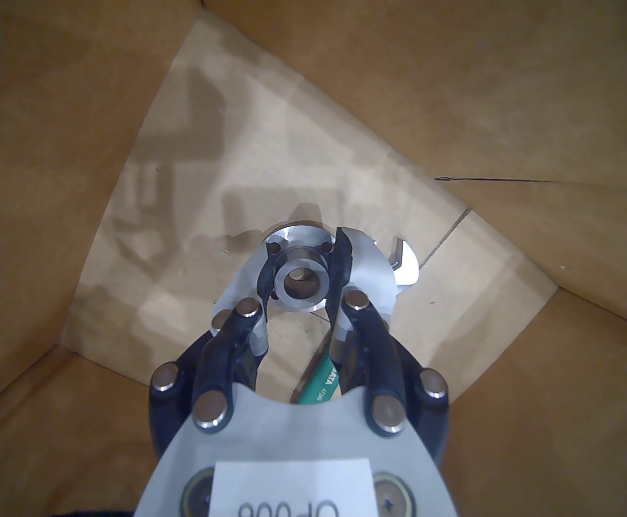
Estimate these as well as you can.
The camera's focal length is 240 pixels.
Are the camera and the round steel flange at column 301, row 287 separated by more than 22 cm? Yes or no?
no

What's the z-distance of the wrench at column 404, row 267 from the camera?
roughly 14.4 cm

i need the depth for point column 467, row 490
roughly 14.4 cm

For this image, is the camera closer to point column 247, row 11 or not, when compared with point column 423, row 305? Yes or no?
yes

